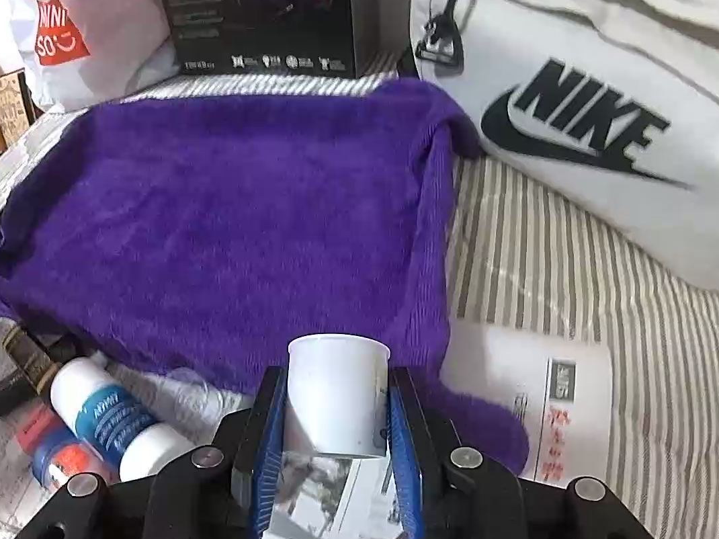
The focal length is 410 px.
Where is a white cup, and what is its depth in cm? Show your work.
Pixel: (337, 376)
Endpoints: (287, 393), (386, 397)
Apparent size = sqrt((386 - 287)**2 + (397 - 393)**2) = 99 px
Real size ~ 2.6 cm
Depth = focal length * real size / apparent size = 410 * 2.6 / 99 = 10.8 cm
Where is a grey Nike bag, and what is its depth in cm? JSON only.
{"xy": [614, 57], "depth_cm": 17.0}
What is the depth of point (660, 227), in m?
0.196
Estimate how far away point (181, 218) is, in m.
0.265
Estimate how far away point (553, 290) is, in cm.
21.3
